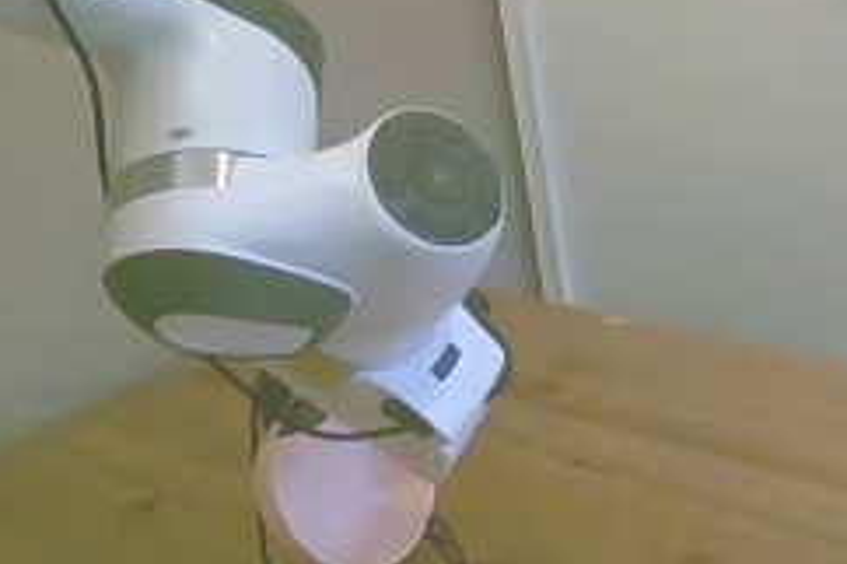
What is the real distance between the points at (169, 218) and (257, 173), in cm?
4.2
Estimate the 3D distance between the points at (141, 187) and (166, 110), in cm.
3.9
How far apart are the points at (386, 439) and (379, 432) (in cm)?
0.6
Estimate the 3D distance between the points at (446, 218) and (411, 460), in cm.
23.9
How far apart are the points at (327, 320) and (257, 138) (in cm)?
8.9
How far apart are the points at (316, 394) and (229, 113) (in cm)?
22.8
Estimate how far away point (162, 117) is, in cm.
62.7
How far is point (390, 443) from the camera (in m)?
0.79
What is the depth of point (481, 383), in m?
0.75
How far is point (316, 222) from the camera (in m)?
0.60
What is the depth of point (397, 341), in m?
0.69
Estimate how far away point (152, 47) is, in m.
0.65
